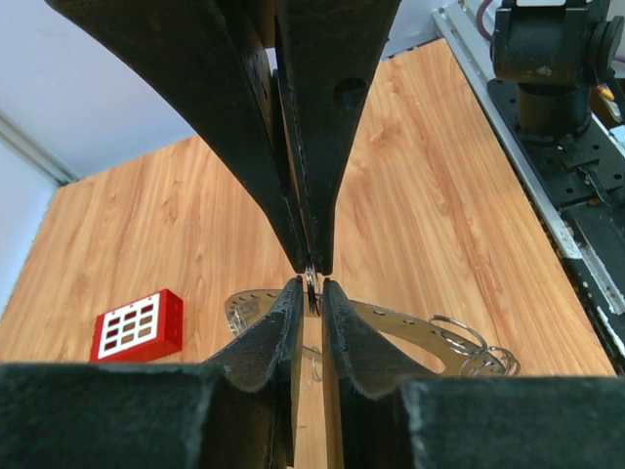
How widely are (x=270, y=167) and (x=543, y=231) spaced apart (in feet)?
1.126

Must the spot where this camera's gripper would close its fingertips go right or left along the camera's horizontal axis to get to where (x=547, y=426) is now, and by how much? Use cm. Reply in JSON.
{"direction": "right", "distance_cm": 1.8}

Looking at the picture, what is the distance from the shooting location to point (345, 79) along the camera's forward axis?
8.7 cm

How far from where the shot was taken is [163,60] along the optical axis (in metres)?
0.075

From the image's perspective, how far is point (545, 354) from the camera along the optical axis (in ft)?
1.039

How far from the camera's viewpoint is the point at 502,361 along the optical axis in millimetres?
322

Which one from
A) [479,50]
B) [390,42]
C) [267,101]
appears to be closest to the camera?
[267,101]

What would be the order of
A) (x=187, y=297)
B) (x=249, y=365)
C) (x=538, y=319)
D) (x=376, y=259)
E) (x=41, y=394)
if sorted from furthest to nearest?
(x=187, y=297), (x=376, y=259), (x=538, y=319), (x=249, y=365), (x=41, y=394)

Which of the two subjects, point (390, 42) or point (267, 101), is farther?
point (390, 42)

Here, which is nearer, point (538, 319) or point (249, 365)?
point (249, 365)

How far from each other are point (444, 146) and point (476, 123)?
1.77 inches

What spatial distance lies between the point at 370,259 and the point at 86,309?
0.380m

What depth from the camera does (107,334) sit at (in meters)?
0.459

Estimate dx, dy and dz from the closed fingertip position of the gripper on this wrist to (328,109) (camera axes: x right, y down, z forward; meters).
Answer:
(0.003, -0.046, -0.055)

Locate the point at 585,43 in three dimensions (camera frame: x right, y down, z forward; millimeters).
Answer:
(208, -146, 318)

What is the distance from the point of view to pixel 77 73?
67.6cm

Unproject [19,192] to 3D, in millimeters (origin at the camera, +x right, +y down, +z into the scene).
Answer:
(-507, -72, 730)

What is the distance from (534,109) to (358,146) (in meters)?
0.203

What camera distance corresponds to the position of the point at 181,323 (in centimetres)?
46.7

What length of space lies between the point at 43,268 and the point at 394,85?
1.914ft

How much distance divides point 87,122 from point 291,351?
797mm

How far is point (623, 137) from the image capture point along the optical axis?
39.6 centimetres

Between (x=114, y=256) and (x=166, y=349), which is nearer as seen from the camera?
(x=166, y=349)

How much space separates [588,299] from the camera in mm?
331

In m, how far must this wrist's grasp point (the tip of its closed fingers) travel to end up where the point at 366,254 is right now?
0.288

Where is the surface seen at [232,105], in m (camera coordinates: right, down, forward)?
(-0.017, -0.027, 0.089)

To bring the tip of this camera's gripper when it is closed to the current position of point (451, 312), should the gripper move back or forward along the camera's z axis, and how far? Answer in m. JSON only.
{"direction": "forward", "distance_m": 0.214}
